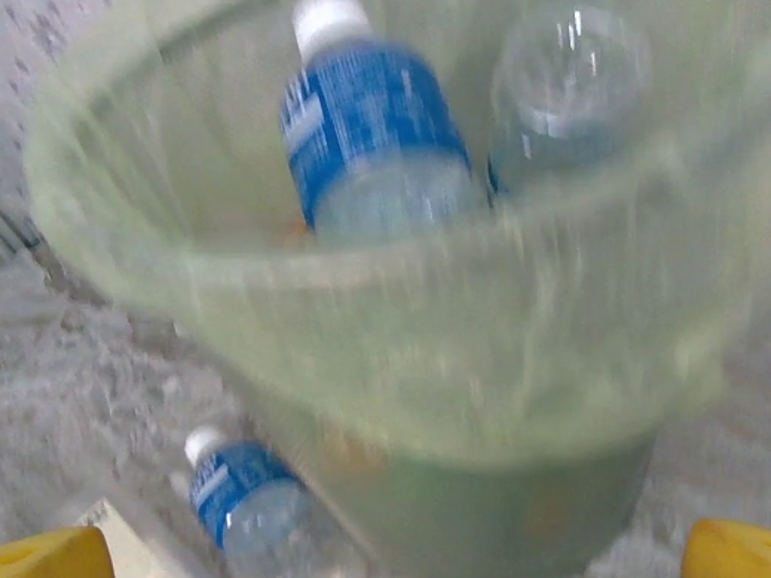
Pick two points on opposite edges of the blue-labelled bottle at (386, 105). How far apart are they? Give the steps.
Actual size ≈ 5.7 cm
Opposite edges: (284, 136), (442, 89)
Size in pixels = √((442 - 284)² + (136 - 89)²) = 165 px
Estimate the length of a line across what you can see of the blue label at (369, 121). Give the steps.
Actual size ≈ 5.7 cm
Opposite edges: (288, 153), (442, 94)
Size in pixels = √((442 - 288)² + (153 - 94)²) = 165 px
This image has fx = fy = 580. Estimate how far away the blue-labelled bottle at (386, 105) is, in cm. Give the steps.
Distance = focal length × actual size / size in pixels = 580 × 5.7 / 165 = 20.0 cm
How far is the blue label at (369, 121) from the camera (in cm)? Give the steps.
Distance = focal length × actual size / size in pixels = 580 × 5.7 / 165 = 20.0 cm
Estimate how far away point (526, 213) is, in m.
0.116
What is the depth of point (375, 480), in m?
0.229
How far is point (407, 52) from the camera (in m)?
0.201
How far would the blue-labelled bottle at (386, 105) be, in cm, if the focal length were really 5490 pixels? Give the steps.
Distance = focal length × actual size / size in pixels = 5490 × 5.7 / 165 = 189.7 cm
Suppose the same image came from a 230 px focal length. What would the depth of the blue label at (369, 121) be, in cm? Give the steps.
Distance = focal length × actual size / size in pixels = 230 × 5.7 / 165 = 7.9 cm
